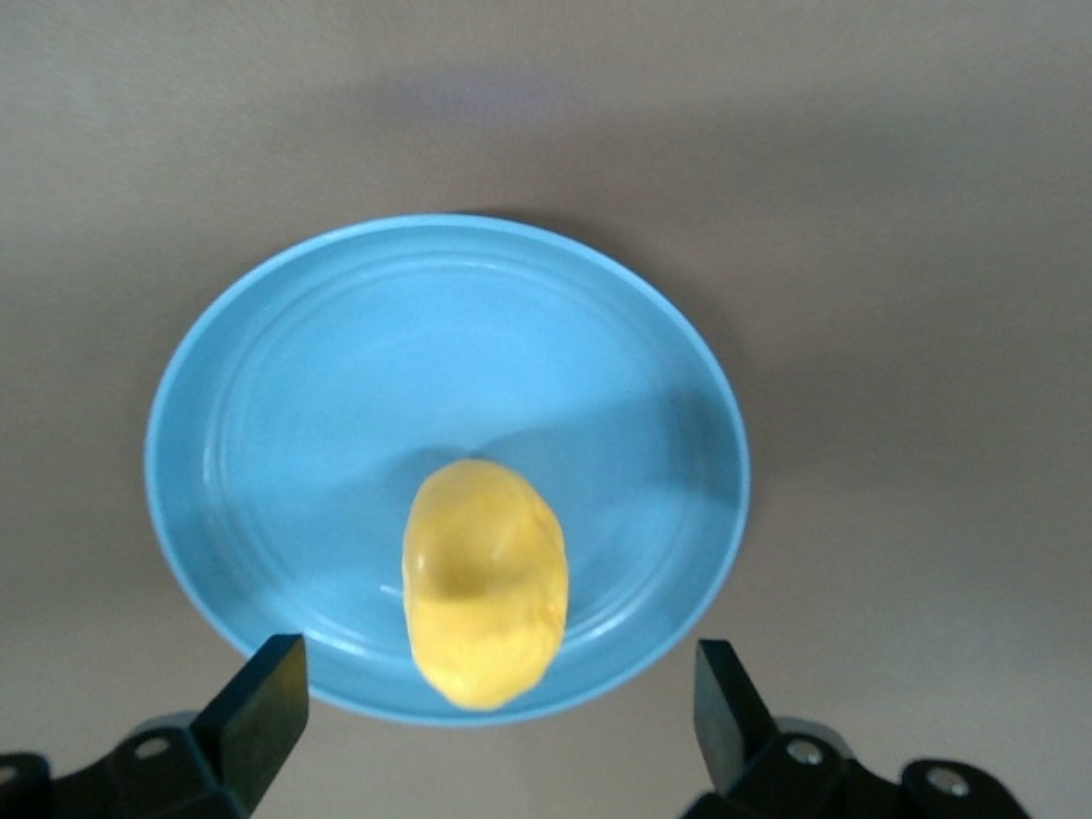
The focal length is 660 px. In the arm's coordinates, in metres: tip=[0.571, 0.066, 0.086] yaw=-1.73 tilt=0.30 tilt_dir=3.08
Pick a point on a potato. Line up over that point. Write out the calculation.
Potato: at (487, 580)
Where the gripper would land: (508, 562)
Error right in the picture ≈ -0.007 m
Error up in the picture ≈ -0.004 m
Picture right, in the arm's axes = (cos(yaw), sin(yaw)) = (cos(-1.73), sin(-1.73)) = (-0.159, -0.987)
Picture up, in the arm's axes = (-sin(yaw), cos(yaw)) = (0.987, -0.159)
Move = error right * picture right + error up * picture up = -0.007 * (-0.159, -0.987) + (-0.004) * (0.987, -0.159) = (-0.003, 0.008) m
Goal = tip + move = (0.571, 0.066) + (-0.003, 0.008) = (0.568, 0.074) m
Distance to move = sqrt((-0.003)^2 + 0.008^2) = 0.009 m
Lined up before moving (within 0.02 m)? 0.009 < 0.02, so yes
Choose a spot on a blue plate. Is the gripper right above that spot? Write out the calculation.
Blue plate: at (342, 410)
Where the gripper would land: (508, 562)
Error right in the picture ≈ -0.057 m
Error up in the picture ≈ 0.032 m
Picture right, in the arm's axes = (cos(yaw), sin(yaw)) = (cos(-1.73), sin(-1.73)) = (-0.159, -0.987)
Picture up, in the arm's axes = (-sin(yaw), cos(yaw)) = (0.987, -0.159)
Move = error right * picture right + error up * picture up = -0.057 * (-0.159, -0.987) + 0.032 * (0.987, -0.159) = (0.041, 0.051) m
Goal = tip + move = (0.571, 0.066) + (0.041, 0.051) = (0.612, 0.117) m
Distance to move = sqrt(0.041^2 + 0.051^2) = 0.065 m
Lined up (within 0.02 m)? 0.065 >= 0.02, so no
